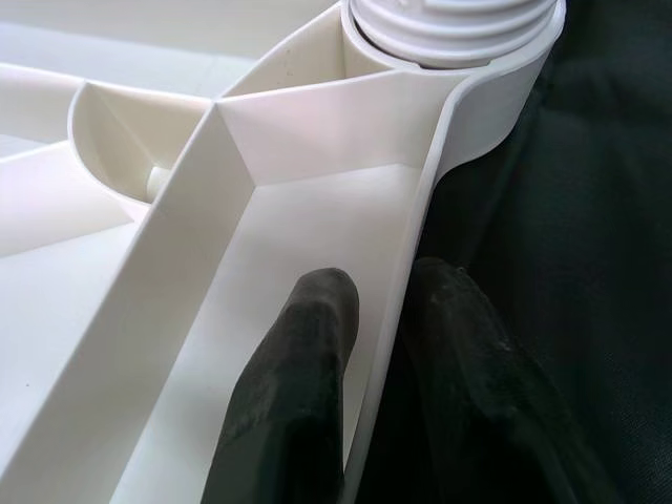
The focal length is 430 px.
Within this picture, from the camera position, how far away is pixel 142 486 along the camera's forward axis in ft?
0.349

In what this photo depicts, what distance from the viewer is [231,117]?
13.6cm

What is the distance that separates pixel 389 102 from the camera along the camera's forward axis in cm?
12.0

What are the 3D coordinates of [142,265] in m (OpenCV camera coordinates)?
(-0.052, 0.003, 0.108)

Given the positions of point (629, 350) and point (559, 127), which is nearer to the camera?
point (629, 350)

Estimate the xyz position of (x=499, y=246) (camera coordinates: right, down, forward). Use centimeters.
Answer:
(4.5, -0.2, 12.9)

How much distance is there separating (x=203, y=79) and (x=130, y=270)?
0.108 metres

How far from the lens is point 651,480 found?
9.4 centimetres

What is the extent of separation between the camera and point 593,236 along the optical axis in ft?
0.416

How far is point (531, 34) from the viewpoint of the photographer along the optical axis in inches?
4.23

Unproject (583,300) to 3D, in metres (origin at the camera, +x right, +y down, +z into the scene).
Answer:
(0.063, 0.013, 0.117)

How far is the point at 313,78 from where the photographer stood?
13.7cm

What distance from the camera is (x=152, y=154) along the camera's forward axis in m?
0.156

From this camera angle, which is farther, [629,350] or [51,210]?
[51,210]

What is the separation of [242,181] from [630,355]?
0.127 metres

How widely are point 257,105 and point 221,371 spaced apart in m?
0.080

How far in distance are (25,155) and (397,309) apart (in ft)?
0.425

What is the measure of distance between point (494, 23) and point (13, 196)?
0.517 ft

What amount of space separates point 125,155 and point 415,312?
0.399 ft

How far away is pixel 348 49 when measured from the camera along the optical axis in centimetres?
12.5

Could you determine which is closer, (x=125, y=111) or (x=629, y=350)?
(x=629, y=350)
